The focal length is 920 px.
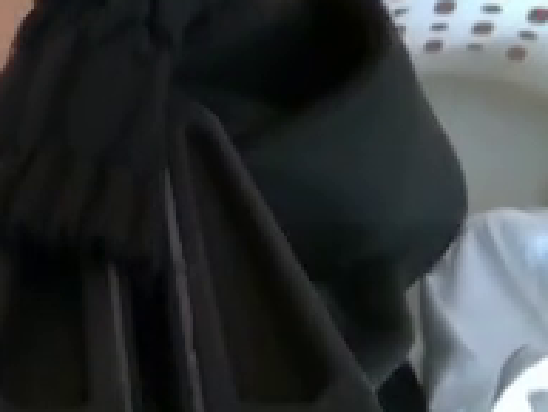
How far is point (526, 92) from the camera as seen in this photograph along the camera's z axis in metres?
0.797

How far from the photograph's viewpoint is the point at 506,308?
1.676 ft

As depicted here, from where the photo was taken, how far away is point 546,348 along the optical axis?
48.2cm

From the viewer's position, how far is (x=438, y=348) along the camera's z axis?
0.501m

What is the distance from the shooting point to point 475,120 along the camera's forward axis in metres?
0.799
